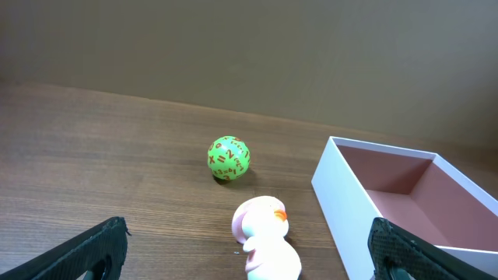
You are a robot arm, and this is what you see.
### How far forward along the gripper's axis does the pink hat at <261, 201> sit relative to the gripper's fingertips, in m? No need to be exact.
About 0.16 metres.

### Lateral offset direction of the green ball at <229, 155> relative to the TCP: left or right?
I'm going with left.

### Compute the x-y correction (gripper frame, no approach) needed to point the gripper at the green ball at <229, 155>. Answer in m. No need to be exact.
Shift 0.03 metres left and 0.10 metres down.

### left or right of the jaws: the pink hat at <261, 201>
Right, that's it.

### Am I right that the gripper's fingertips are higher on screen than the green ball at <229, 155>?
No.

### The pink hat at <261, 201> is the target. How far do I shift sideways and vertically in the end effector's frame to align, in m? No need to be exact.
Move 0.01 metres right and 0.12 metres down.

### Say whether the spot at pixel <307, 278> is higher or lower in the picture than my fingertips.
The spot at pixel <307, 278> is lower in the picture.

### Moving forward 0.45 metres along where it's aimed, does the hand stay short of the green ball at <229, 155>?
No.

